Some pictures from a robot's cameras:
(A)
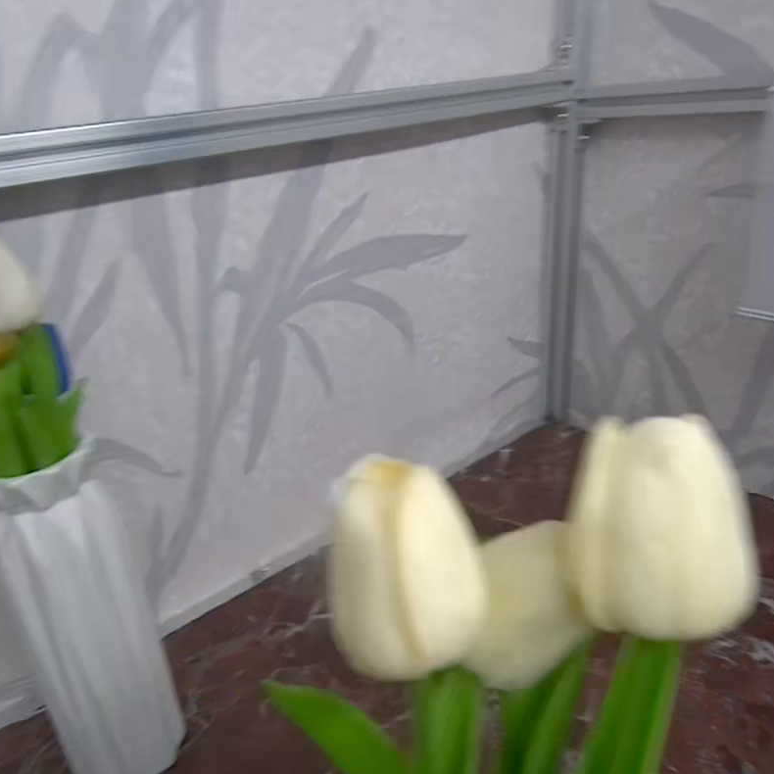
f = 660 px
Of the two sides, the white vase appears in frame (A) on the left.
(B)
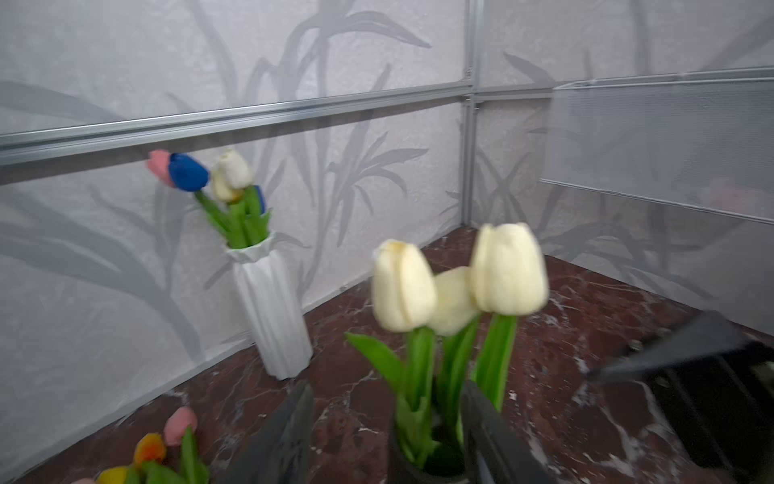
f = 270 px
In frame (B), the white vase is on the left.
